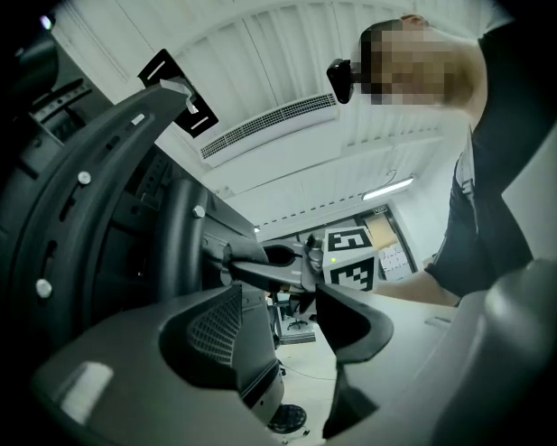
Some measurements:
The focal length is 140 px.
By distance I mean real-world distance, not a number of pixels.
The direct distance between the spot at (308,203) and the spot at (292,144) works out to 73.0 inches.
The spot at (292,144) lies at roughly 50.3 inches from the camera.
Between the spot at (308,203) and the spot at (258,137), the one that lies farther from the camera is the spot at (308,203).
